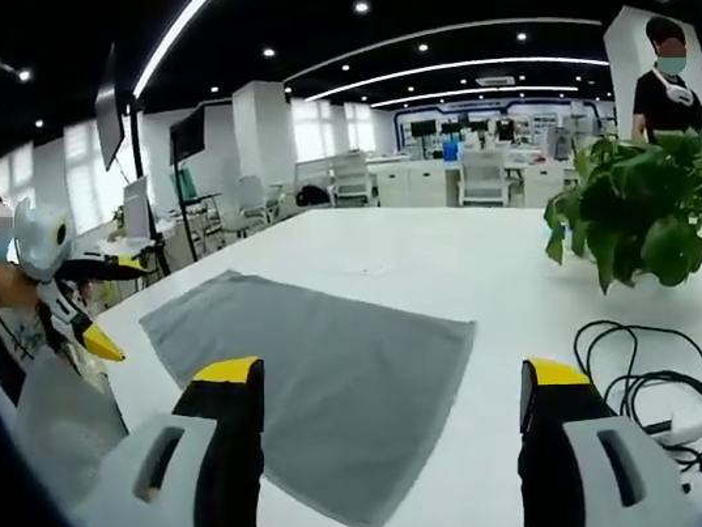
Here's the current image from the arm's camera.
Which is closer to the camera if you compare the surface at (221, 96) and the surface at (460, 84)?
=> surface at (221, 96)
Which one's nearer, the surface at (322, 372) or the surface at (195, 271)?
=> surface at (322, 372)
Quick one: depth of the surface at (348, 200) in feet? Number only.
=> 10.4
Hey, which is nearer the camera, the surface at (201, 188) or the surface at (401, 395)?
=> surface at (401, 395)
